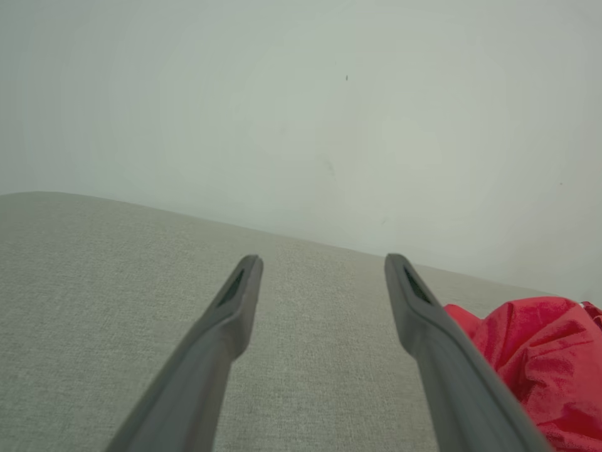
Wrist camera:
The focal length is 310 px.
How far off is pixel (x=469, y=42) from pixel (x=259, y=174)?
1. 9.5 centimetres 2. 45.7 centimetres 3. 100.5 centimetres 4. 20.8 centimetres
2
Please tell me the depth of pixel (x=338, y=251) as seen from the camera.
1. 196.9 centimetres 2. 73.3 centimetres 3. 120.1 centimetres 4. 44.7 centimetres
4
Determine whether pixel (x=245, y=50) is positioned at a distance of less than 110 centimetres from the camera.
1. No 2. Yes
2
